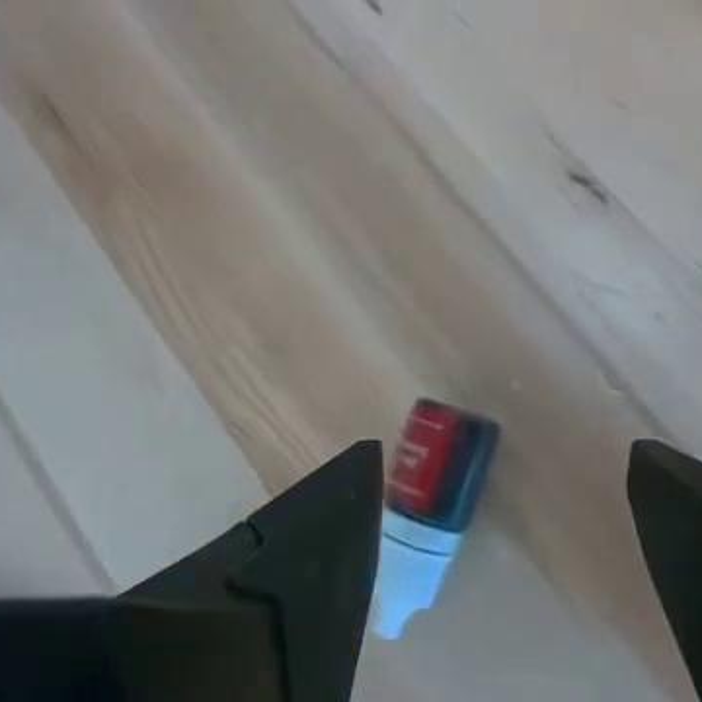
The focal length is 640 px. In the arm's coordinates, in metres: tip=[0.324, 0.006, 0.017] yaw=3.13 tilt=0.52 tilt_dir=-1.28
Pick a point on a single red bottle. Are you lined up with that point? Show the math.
Single red bottle: pixel (431, 480)
Where the gripper would land: (517, 458)
Error right in the image ≈ -0.015 m
Error up in the image ≈ -0.004 m
Image right, in the arm's axes = (cos(yaw), sin(yaw)) = (cos(3.13), sin(3.13)) = (-1.000, 0.012)
Image up, in the arm's axes = (-sin(yaw), cos(yaw)) = (-0.012, -1.000)
Move = error right × image right + error up × image up = -0.015 × (-1.000, 0.012) + (-0.004) × (-0.012, -1.000) = (0.015, 0.004) m
Goal = tip + move = (0.324, 0.006) + (0.015, 0.004) = (0.339, 0.010) m
Distance to move = √(0.015² + 0.004²) = 0.016 m
Lined up (within 0.02 m)? 0.016 < 0.02, so yes
